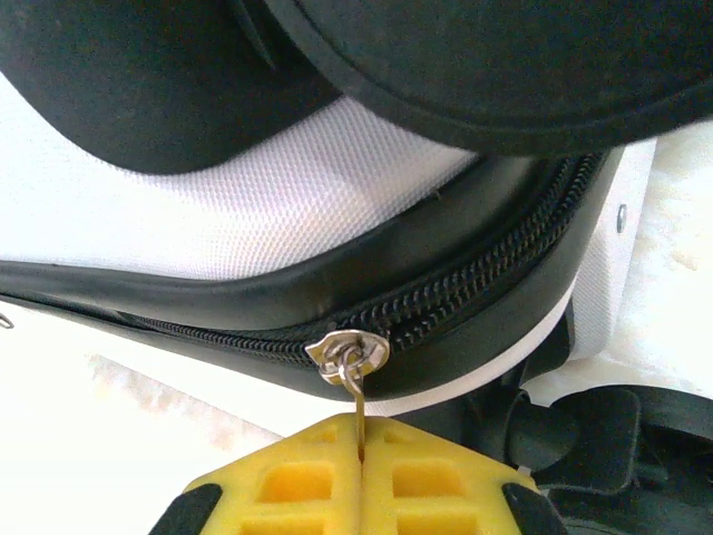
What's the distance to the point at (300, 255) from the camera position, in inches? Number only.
2.9
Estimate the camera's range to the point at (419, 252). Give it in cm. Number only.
7.4
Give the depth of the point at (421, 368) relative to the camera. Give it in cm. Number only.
8.9
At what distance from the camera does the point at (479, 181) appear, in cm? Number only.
7.1
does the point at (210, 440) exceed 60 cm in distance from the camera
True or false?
false
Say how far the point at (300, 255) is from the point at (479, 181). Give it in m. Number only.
0.032
